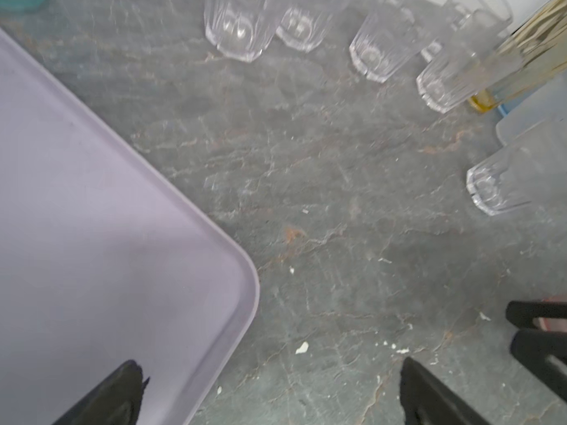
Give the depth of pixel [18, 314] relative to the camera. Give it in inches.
5.6 in

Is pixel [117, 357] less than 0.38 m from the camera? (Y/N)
Y

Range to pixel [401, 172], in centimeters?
32.4 cm

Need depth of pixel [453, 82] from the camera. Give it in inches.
14.7 in

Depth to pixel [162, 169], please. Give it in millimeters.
203 mm

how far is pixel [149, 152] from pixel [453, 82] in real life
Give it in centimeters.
38.4 cm

